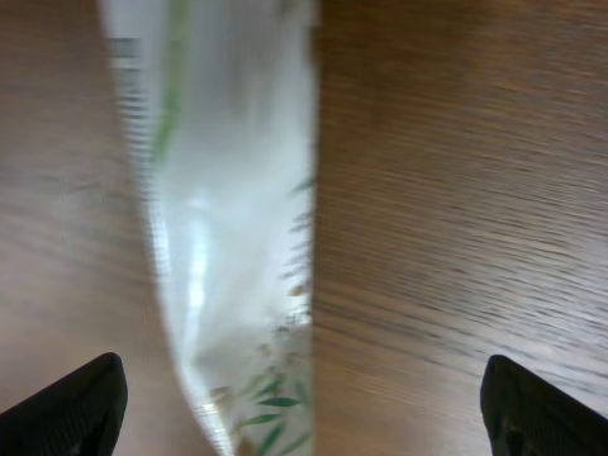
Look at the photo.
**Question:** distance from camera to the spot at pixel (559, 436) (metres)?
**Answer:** 0.067 m

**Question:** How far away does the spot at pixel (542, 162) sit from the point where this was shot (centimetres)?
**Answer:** 12.2 cm

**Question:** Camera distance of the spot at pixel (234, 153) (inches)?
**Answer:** 5.5 in

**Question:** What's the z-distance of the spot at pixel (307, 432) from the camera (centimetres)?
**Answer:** 22.3 cm

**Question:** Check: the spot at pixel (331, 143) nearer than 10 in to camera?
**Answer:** yes

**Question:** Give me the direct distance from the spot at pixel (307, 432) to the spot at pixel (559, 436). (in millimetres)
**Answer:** 178 mm

